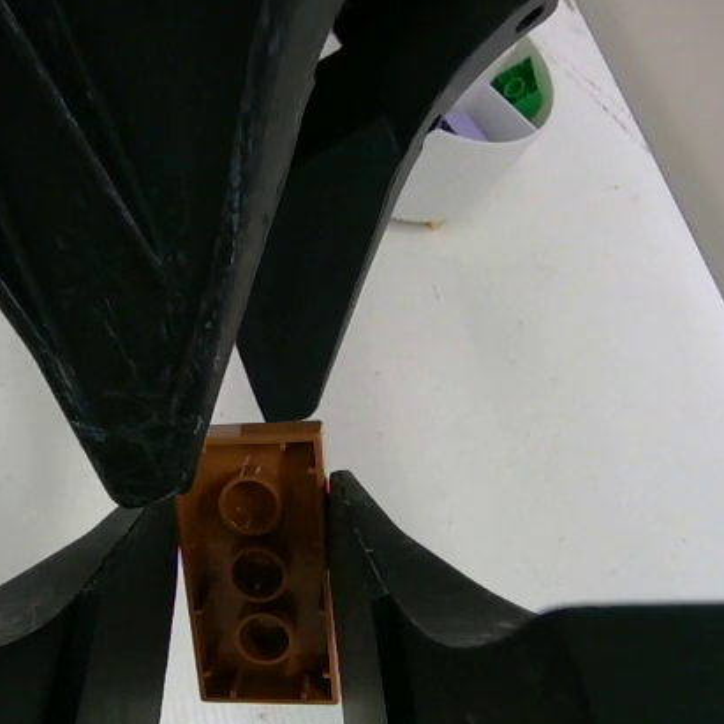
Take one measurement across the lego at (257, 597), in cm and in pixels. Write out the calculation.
Actual size ≈ 5.9 cm
Edges: (247, 426), (264, 702)
Size in pixels = √((264 - 247)² + (702 - 426)²) = 277 px
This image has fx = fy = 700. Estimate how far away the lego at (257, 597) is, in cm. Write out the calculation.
Distance = focal length × actual size / size in pixels = 700 × 5.9 / 277 = 14.9 cm
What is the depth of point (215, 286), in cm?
9.4
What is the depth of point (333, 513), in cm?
12.8
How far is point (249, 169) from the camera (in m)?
0.087
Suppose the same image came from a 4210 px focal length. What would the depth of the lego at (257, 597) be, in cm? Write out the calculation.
Distance = focal length × actual size / size in pixels = 4210 × 5.9 / 277 = 89.7 cm
